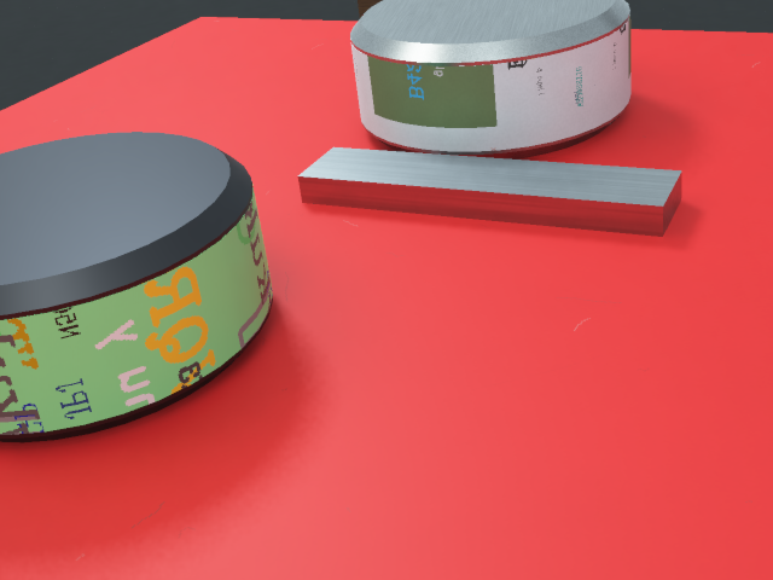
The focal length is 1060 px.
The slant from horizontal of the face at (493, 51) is 45 degrees.
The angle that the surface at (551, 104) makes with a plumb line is 0 degrees.
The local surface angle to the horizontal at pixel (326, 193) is 90 degrees.
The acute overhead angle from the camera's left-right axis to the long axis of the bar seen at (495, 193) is 25 degrees.
